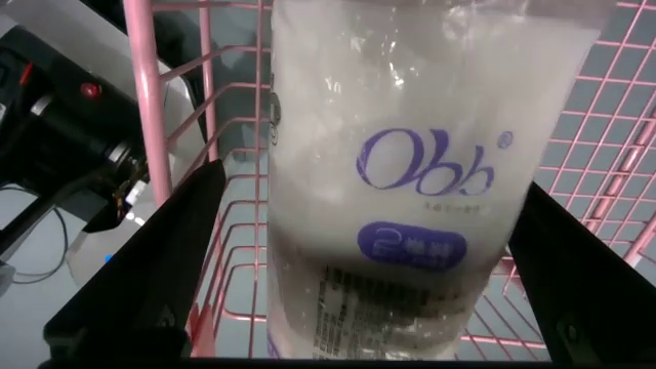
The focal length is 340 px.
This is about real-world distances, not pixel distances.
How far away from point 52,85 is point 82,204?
0.353 meters

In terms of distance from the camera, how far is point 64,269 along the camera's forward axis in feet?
3.394

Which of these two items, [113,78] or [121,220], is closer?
[113,78]

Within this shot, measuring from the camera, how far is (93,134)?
629 millimetres

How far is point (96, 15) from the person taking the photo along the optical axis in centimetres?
51.4

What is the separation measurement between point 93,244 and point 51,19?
473 mm

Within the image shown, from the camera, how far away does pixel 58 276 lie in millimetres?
1045

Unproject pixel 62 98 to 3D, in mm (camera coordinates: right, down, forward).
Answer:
(-469, -157, 587)

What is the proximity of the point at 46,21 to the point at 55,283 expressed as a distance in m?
0.896

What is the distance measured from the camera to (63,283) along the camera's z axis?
41.70 inches

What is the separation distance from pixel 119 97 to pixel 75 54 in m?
0.089

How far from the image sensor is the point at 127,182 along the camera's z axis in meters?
0.777

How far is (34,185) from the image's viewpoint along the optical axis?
68.8 centimetres

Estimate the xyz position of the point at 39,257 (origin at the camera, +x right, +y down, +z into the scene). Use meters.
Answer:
(-0.877, 0.217, 1.013)

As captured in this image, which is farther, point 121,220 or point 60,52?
point 121,220

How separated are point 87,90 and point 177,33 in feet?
0.770

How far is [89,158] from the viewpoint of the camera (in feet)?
2.148

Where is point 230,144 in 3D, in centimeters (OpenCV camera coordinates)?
(-23.8, -10.6, 82.8)

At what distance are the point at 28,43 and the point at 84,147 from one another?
0.188 m

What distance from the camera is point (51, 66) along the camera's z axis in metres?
0.553
